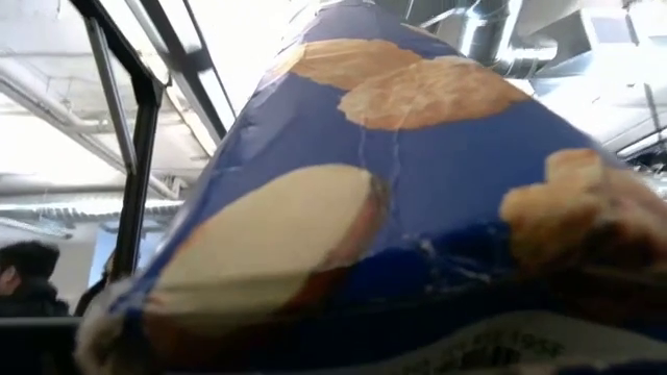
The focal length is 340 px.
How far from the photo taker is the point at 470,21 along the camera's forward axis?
2.12m

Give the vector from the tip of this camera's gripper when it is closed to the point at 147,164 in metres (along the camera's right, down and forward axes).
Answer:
(-0.434, -0.079, 0.665)

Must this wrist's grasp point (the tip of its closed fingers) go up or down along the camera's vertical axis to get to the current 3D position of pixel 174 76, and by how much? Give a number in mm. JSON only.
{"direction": "up", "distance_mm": 587}

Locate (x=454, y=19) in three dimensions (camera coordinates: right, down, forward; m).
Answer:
(0.811, -1.120, 2.188)

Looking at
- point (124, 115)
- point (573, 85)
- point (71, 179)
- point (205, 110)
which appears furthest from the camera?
point (71, 179)

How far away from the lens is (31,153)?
3.72 m

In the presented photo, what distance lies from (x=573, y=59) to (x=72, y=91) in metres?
4.10

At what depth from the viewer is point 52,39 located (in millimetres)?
2536

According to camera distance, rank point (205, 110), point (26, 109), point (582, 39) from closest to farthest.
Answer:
point (205, 110) → point (582, 39) → point (26, 109)

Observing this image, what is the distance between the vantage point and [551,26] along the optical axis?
232.3cm

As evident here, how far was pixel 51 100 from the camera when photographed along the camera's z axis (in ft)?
9.63

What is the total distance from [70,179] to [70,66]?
2.22 meters

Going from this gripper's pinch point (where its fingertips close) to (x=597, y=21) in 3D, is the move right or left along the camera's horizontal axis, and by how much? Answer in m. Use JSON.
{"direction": "right", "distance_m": 1.699}

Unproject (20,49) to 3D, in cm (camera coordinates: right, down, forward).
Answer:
(-240.2, -109.1, 258.8)

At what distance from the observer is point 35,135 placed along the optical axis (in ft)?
11.11

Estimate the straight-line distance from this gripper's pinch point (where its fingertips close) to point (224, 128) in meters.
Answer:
2.18

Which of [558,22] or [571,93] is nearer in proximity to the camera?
[558,22]

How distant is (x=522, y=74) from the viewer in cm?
257.0

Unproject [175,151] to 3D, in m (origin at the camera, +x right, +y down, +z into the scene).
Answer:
(-1.939, -0.485, 4.192)

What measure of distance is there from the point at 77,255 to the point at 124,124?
4.71 meters

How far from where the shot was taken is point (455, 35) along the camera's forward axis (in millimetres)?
2301

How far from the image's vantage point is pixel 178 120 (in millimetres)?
3388

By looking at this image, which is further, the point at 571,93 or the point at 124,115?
the point at 571,93

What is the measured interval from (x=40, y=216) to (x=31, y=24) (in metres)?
3.12

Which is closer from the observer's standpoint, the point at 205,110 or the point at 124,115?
the point at 124,115

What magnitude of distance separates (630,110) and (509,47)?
8.056 feet

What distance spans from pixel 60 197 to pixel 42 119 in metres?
2.01
